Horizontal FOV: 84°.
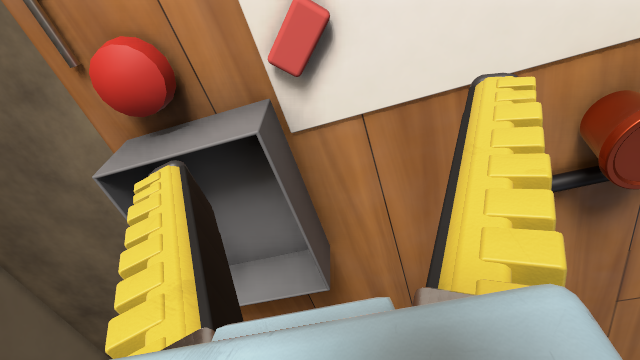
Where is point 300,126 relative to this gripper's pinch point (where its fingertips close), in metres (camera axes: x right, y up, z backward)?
(-0.019, 0.036, -0.171)

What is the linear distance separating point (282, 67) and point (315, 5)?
49 mm

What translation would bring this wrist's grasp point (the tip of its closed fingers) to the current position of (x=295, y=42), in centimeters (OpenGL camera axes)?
(-2.0, 8.8, -11.7)

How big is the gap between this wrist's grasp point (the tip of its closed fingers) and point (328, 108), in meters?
0.168

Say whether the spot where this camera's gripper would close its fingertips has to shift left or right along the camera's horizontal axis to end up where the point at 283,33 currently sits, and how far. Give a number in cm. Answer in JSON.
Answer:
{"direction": "left", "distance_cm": 2.8}

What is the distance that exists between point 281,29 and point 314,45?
0.084 ft

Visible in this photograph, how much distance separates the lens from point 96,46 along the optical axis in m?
0.279

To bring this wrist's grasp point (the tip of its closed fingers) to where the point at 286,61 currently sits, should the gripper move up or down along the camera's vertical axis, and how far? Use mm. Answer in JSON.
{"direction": "up", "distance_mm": 77}

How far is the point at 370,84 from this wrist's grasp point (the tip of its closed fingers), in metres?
0.166

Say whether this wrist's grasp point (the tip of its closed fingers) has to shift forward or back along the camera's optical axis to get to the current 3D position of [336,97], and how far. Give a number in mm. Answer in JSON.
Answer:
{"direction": "forward", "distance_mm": 155}

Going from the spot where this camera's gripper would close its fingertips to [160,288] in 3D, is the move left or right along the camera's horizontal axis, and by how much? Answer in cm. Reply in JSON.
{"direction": "left", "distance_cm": 4.0}

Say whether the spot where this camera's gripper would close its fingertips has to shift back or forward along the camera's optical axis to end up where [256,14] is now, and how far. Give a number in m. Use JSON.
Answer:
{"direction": "forward", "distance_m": 0.120}

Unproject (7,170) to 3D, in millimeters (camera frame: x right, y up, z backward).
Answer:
(-1105, 34, -1270)

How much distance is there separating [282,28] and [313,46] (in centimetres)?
2.5

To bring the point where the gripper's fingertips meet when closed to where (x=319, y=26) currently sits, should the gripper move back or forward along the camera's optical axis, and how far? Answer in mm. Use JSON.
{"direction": "forward", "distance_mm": 111}

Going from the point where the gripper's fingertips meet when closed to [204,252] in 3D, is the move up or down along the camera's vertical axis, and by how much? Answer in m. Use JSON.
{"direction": "down", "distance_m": 0.031}

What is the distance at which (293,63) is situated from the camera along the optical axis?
0.266 m

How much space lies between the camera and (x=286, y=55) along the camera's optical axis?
263 millimetres

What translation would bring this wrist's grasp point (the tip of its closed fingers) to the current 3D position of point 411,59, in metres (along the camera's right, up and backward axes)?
(0.068, 0.082, -0.136)

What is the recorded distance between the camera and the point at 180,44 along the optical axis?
0.276 m
